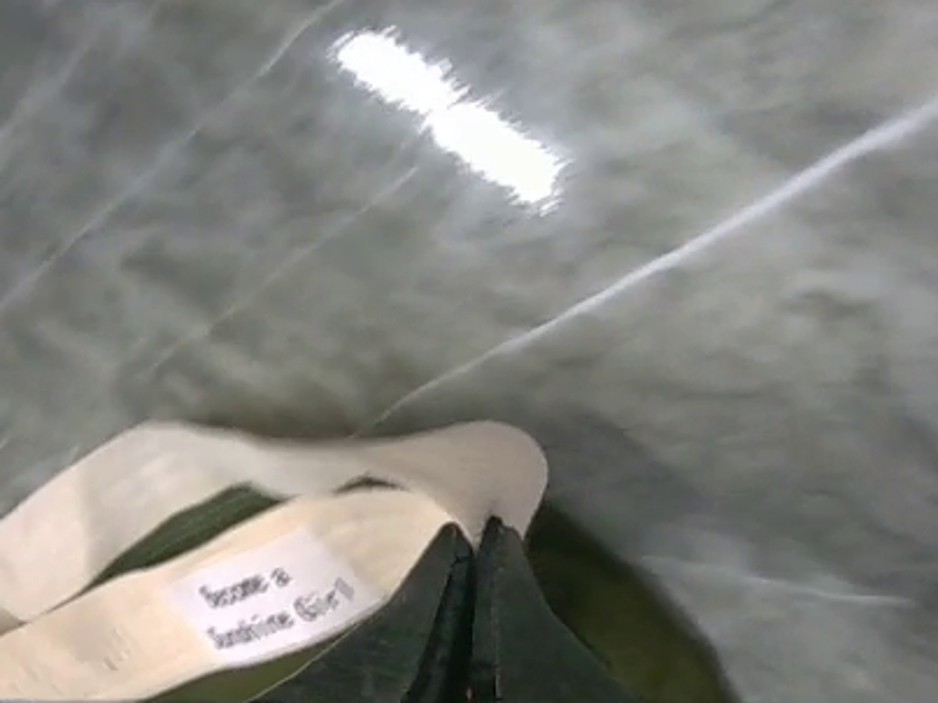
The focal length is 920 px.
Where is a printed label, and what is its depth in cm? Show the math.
Pixel: (278, 599)
Endpoints: (256, 549), (295, 649)
Size in pixels = √((295 − 256)² + (649 − 549)²) = 107 px
Real size ≈ 2.7 cm
Distance from the camera = focal length × real size / size in pixels = 920 × 2.7 / 107 = 23.2 cm
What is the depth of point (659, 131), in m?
0.163
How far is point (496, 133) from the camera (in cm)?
17.4
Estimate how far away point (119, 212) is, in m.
0.213
